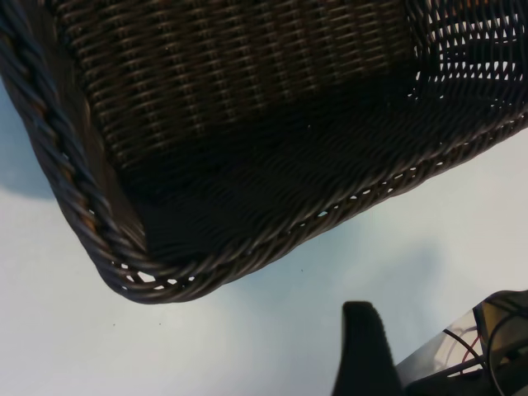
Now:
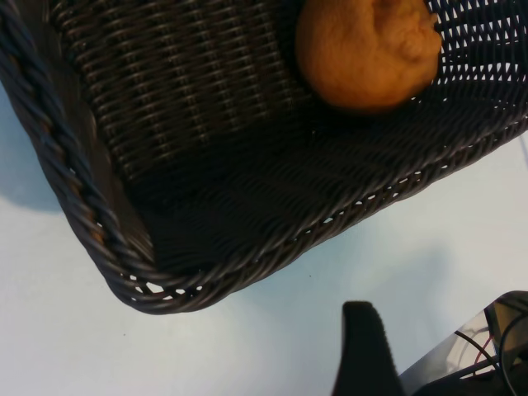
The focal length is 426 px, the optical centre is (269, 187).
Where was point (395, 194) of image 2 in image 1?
[390, 189]
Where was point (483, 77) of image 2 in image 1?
[480, 76]
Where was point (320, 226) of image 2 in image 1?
[314, 219]
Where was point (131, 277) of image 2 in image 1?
[122, 266]
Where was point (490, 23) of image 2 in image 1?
[489, 21]
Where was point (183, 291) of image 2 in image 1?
[175, 281]
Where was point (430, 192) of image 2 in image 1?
[424, 190]
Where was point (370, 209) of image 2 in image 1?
[364, 204]
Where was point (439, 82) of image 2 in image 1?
[436, 79]
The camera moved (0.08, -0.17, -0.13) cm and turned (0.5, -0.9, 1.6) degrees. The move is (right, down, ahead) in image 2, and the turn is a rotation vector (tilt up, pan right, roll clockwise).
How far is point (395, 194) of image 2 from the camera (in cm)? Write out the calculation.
Match in image 1: (390, 189)
Lens distortion: small
Corrected for the turn = (390, 189) rotated by (-0.5, 0.9, -1.6) degrees = (397, 189)
Parallax in y = 189 - 194 = -5 px, too small to triangulate
Depth: about 18.1 cm
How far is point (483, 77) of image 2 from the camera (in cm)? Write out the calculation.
Match in image 1: (480, 76)
Lens distortion: small
Corrected for the turn = (480, 76) rotated by (-0.5, 0.9, -1.6) degrees = (485, 73)
Parallax in y = 73 - 77 = -4 px, too small to triangulate
Depth: about 22.6 cm
